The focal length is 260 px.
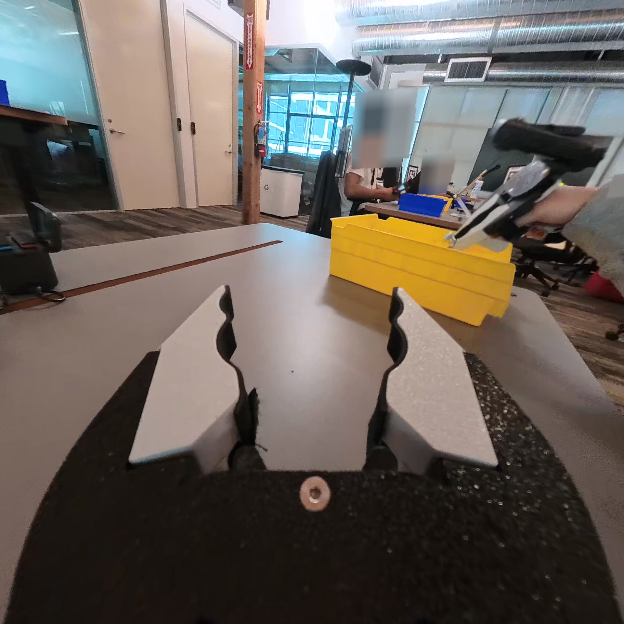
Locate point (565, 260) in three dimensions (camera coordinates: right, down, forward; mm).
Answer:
(2640, -533, 2724)

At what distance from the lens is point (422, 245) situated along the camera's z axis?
1.258ft

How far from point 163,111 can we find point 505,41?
4.837 metres

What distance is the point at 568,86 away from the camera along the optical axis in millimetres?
4600

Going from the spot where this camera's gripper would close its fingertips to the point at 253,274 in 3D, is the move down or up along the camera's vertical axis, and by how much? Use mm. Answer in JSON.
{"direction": "up", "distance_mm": 50}

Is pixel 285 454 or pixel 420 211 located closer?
pixel 285 454

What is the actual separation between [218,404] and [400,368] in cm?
5.5

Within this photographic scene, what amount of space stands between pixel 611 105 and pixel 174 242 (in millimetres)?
7554

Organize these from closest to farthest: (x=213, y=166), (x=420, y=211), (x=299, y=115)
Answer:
1. (x=420, y=211)
2. (x=213, y=166)
3. (x=299, y=115)

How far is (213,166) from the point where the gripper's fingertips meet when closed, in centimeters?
521.5

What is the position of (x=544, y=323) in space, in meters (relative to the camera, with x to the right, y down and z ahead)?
(0.392, 0.020, 0.441)

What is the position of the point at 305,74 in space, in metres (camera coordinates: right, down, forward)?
(-0.111, -3.763, 4.149)

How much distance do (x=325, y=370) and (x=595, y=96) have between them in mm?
7558

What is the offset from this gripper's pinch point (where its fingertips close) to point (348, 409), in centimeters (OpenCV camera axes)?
(3.1, 9.8, 7.0)

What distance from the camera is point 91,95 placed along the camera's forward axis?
2875mm

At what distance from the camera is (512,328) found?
410mm

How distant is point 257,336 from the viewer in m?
0.295

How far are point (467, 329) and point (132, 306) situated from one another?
45.1 centimetres

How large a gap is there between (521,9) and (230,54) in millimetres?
3872

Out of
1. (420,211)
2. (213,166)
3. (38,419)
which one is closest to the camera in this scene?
(38,419)

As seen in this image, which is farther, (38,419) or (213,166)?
(213,166)

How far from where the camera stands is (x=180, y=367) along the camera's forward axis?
81 mm

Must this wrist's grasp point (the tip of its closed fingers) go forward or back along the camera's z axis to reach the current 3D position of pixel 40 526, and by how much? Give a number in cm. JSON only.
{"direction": "back", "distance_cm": 10.4}

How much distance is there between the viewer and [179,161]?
3.878 m

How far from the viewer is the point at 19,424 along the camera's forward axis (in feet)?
0.563

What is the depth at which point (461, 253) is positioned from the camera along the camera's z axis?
1.177ft
